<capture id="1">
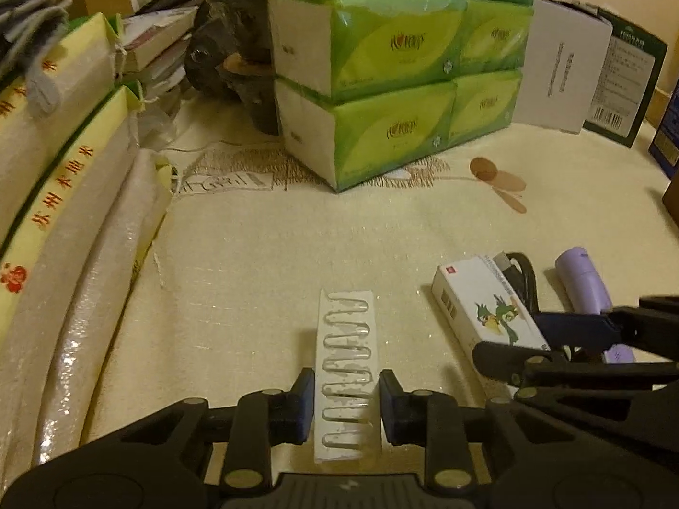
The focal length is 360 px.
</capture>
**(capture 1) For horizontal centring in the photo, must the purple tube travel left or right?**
left

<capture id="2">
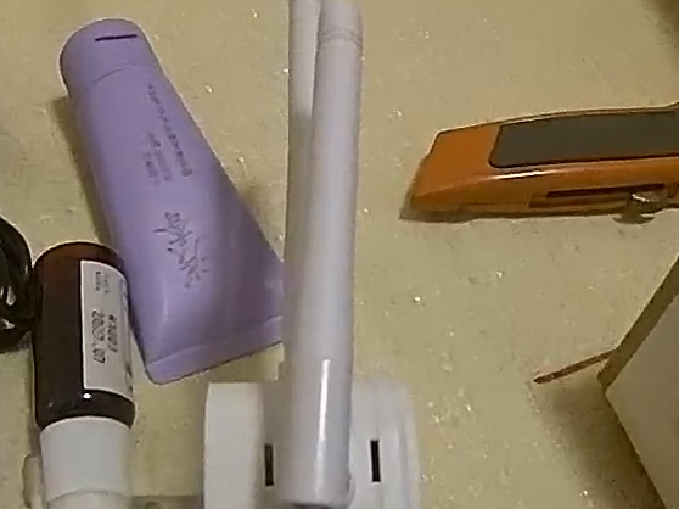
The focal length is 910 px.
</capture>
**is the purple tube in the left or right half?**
left

